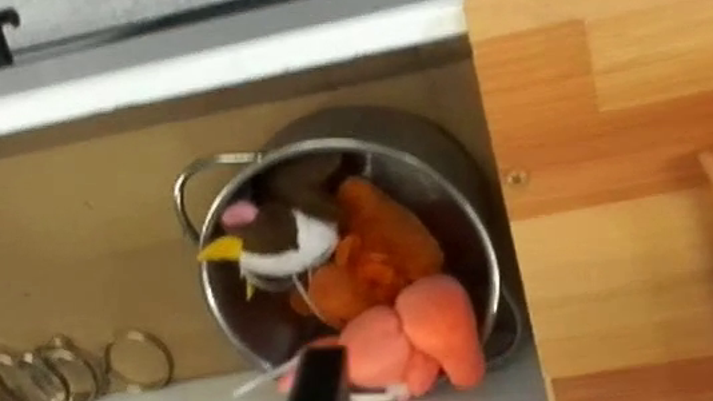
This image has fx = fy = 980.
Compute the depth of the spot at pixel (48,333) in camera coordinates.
The spot at pixel (48,333) sits about 0.493m away.
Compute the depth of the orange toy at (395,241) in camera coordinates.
The orange toy at (395,241) sits about 0.401m away.
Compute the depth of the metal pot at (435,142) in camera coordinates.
The metal pot at (435,142) sits about 0.391m away.
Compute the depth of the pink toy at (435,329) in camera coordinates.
The pink toy at (435,329) sits about 0.385m away.
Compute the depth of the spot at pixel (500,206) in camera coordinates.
The spot at pixel (500,206) sits about 0.403m away.
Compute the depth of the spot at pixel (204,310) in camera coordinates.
The spot at pixel (204,310) sits about 0.472m away.
